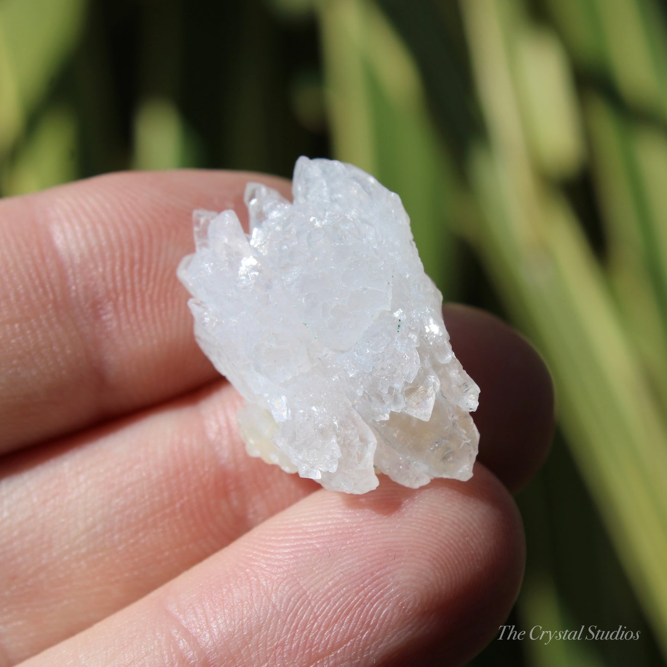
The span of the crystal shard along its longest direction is 2.9 cm.
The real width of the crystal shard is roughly 1.8 cm.
